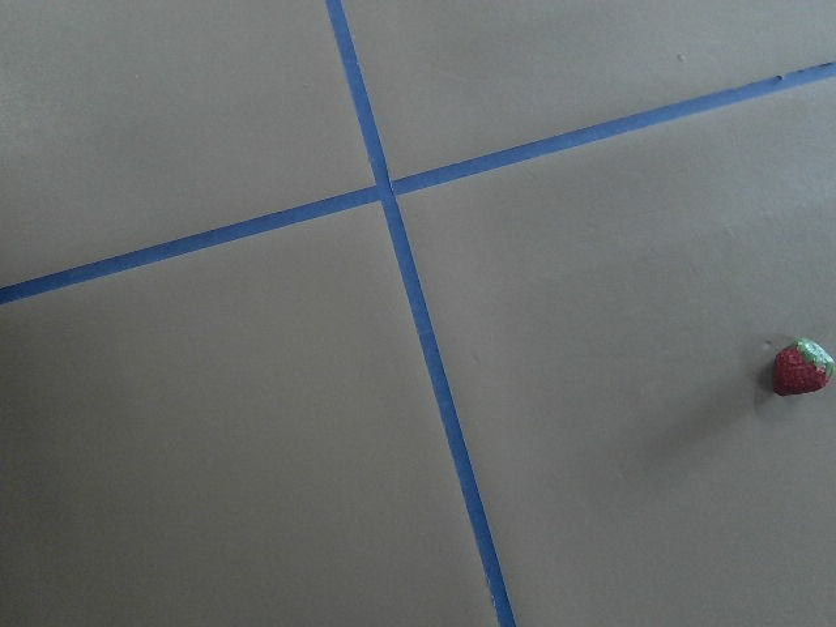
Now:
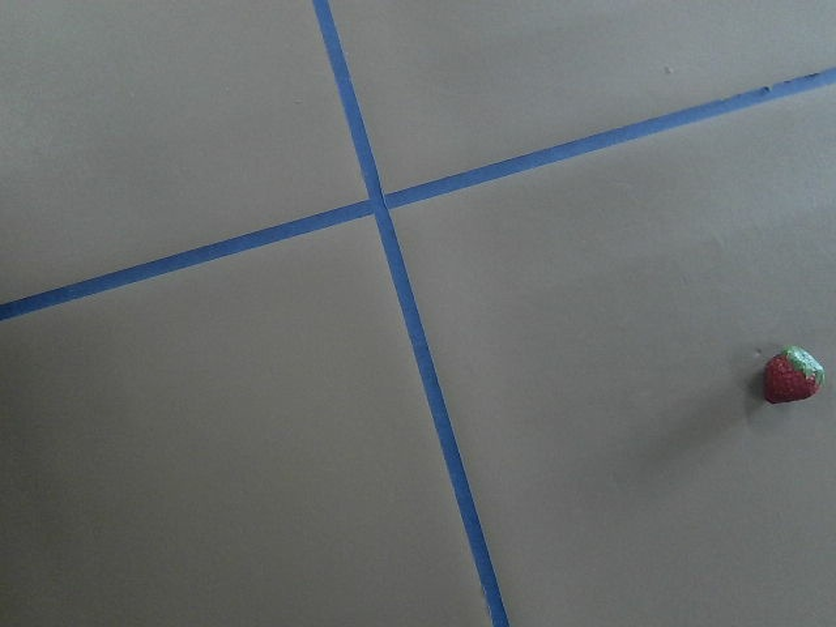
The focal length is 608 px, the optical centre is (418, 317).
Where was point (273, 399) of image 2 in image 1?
[277, 386]
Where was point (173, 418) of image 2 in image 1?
[175, 405]
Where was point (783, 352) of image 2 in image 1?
[793, 343]
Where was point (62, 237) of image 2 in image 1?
[63, 220]
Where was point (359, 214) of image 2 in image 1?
[366, 201]
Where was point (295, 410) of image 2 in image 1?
[299, 398]
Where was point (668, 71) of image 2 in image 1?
[679, 58]
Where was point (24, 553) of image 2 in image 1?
[22, 540]
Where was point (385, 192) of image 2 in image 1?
[393, 178]
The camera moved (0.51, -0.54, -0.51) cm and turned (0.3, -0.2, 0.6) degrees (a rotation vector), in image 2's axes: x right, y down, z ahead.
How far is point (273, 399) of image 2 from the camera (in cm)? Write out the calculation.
Same point in image 1: (277, 386)
Lens distortion: small
With the camera's turn undone = (277, 386) rotated by (-0.3, 0.2, -0.6) degrees = (280, 391)
Shift in y = 391 - 399 = -8 px, too small to triangulate
Estimated depth ≈ 38.2 cm
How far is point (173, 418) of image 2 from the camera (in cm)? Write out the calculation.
Same point in image 1: (175, 405)
Lens distortion: small
With the camera's turn undone = (175, 405) rotated by (-0.3, 0.2, -0.6) degrees = (178, 411)
Shift in y = 411 - 418 = -7 px, too small to triangulate
Estimated depth ≈ 38.1 cm
